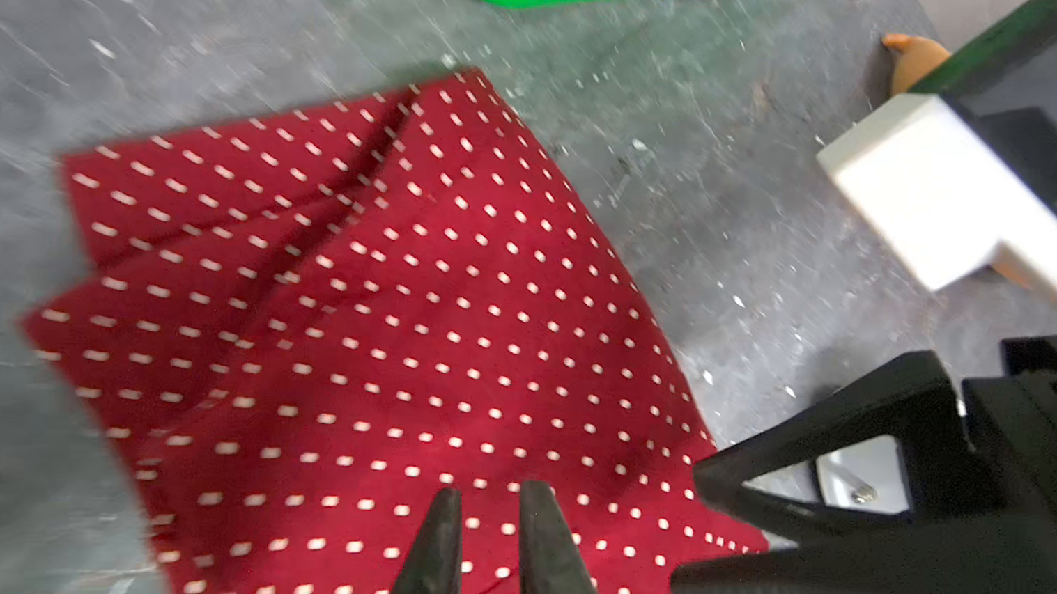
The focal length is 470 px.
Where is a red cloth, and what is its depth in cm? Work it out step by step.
Pixel: (360, 324)
Edges: (152, 523), (636, 288)
Size in the image = sqrt((636 - 152)^2 + (523 - 288)^2) = 538 px
Actual size ≈ 19.7 cm
Depth = focal length * actual size / size in the image = 470 * 19.7 / 538 = 17.2 cm
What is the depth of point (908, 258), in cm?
8.4
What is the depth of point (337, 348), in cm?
17.1
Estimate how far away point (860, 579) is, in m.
0.087
